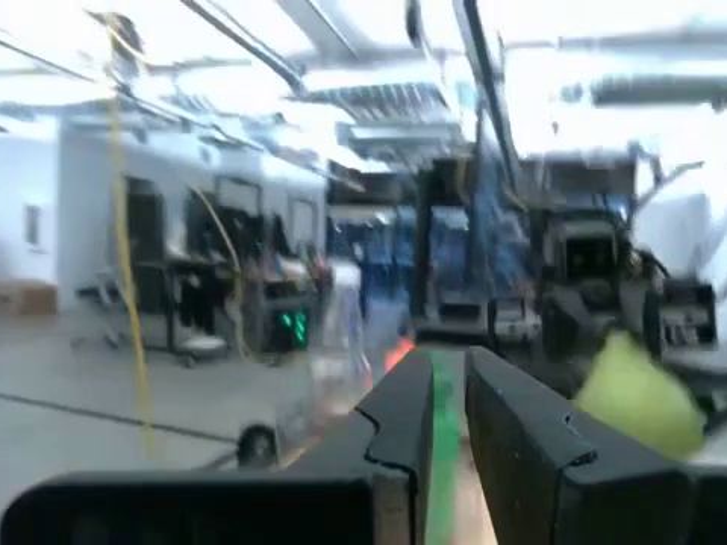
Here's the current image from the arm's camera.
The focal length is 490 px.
So how far away from us is point <159, 246> in this picture? Answer in a sentence.
Answer: It's 478 cm away.
What depth would a depth sensor at the camera report for point <182, 242>? Answer in a sentence.
Answer: It's roughly 488 cm from the lens.
Out of point <579, 50> and point <23, 256>, which one is the farther away? Answer in a sentence.
Answer: Point <23, 256> is the farther one.
